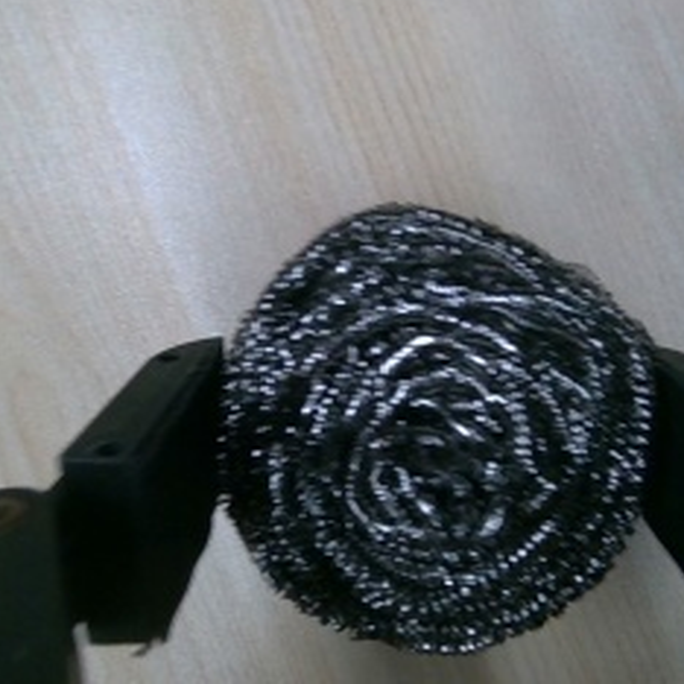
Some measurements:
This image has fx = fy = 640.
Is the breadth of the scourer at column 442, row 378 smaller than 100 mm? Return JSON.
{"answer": true}
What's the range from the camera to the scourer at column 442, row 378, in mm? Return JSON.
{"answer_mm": 63}
